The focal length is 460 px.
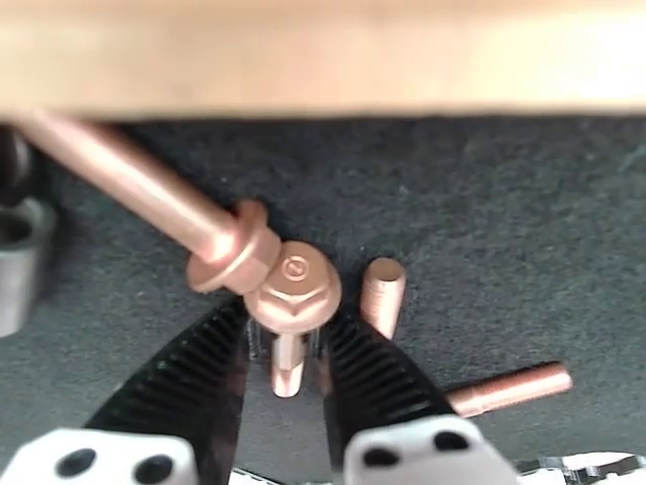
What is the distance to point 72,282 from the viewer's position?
4.56 inches

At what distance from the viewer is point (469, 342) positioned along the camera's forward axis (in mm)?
138

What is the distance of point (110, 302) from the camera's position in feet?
0.40

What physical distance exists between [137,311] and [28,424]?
141mm

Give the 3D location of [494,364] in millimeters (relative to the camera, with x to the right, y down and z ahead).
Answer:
(58, 41, 149)

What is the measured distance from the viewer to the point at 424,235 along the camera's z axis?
4.01 inches

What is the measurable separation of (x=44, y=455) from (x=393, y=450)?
0.06 metres

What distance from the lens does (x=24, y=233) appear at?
0.301 ft

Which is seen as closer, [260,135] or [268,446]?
[260,135]

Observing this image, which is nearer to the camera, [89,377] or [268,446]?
[89,377]

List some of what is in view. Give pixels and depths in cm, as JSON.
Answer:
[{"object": "copper bolt", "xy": [293, 288], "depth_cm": 9.5}]

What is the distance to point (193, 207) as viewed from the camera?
0.08 m

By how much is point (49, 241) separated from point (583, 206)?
0.359ft

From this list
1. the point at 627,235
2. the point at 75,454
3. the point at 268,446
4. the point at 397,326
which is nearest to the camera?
the point at 75,454

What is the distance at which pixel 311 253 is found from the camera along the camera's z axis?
0.10 m

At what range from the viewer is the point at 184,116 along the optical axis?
8.1 cm

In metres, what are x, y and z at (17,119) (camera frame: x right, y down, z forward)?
(-0.047, -0.018, 0.072)

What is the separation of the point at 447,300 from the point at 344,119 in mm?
64
